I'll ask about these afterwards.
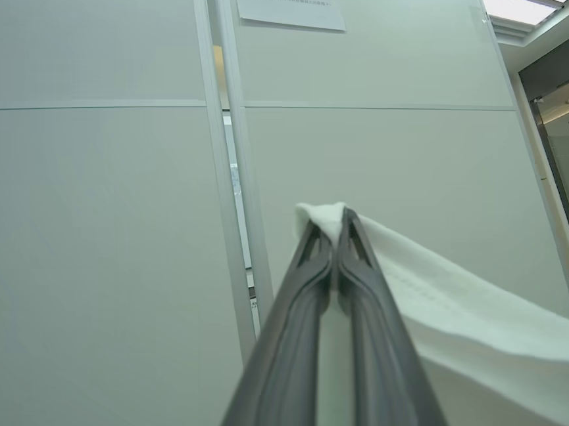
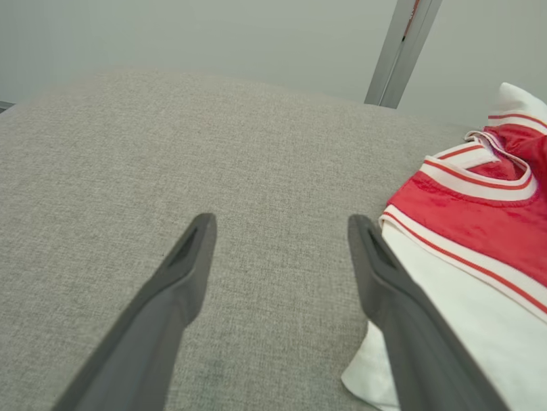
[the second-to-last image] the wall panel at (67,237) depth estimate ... 64.2 cm
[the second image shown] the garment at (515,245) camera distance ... 21.3 cm
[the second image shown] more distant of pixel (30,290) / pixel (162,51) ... pixel (162,51)
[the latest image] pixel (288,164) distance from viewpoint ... 26.1 cm
